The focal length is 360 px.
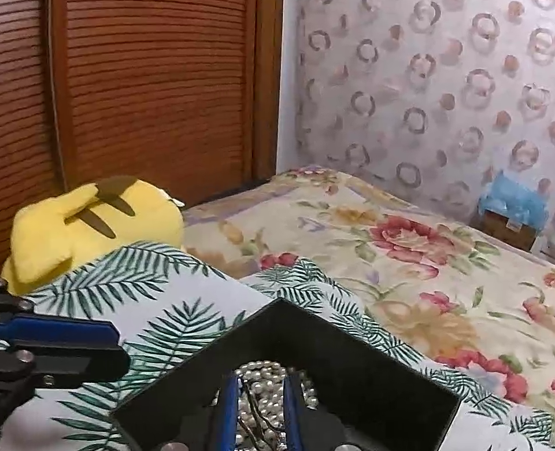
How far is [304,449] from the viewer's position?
2.89 inches

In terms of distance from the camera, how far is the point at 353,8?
1.770 m

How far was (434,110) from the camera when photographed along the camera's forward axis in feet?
5.706

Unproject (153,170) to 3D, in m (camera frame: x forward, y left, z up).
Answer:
(1.009, 0.362, 0.174)

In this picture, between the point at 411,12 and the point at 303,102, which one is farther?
the point at 303,102

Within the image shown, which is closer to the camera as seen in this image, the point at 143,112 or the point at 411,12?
the point at 143,112

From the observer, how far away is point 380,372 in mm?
178

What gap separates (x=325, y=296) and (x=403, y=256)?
1.227ft

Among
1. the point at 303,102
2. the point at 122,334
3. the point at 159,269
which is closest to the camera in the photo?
the point at 122,334

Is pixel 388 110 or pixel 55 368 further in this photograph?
pixel 388 110

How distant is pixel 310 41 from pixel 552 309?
190.7 cm

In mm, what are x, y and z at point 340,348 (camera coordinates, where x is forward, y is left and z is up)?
(194, -37, -70)

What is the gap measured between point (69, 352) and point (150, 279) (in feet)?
0.703

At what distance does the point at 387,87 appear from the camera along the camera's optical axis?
1.846 meters

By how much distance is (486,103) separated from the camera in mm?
1562

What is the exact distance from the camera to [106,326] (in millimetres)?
149

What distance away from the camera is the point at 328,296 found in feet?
2.301

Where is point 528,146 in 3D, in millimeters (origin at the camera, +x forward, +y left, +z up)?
(1493, -1293, 481)

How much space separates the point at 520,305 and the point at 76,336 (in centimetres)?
100.7

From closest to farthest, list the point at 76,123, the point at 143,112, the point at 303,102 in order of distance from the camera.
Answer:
the point at 76,123 < the point at 143,112 < the point at 303,102

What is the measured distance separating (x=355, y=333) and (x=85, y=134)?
779 millimetres

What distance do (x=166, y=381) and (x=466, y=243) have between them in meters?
1.124

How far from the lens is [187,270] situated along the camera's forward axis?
340 millimetres
